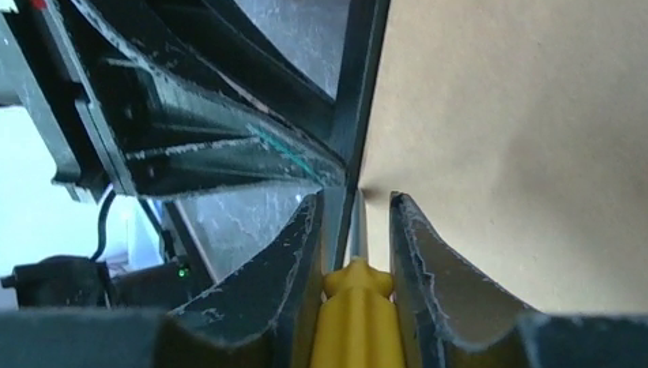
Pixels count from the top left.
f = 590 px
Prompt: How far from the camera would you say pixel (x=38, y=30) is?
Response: I'd say 18.3 cm.

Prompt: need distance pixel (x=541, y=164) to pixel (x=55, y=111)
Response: Around 15.6 cm.

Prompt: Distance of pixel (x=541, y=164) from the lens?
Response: I'd say 14.8 cm.

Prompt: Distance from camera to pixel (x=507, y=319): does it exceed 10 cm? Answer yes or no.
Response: No

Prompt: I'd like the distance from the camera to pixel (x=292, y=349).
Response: Around 7.2 cm.

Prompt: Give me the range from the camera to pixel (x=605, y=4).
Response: 12.2 cm from the camera.

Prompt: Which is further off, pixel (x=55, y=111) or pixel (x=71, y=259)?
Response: Pixel (x=71, y=259) is further.

